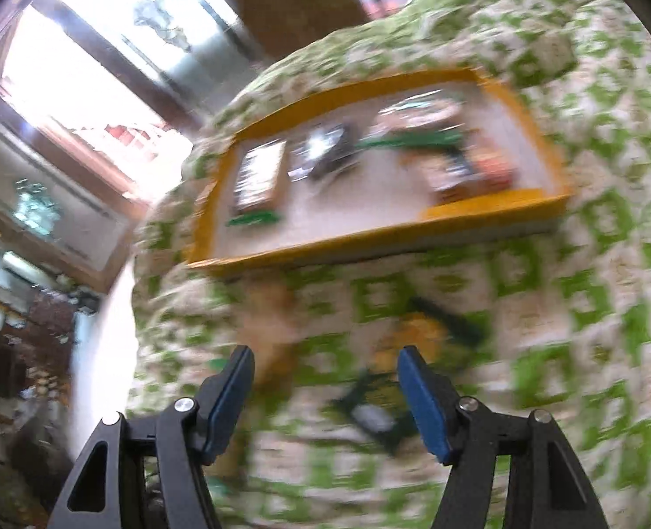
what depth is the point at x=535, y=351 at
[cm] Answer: 11.4
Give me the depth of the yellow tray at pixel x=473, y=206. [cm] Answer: 13.3
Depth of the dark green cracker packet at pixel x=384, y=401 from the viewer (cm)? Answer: 14.0
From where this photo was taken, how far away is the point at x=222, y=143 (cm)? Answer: 32.0
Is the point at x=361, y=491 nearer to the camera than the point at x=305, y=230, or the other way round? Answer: point at x=361, y=491
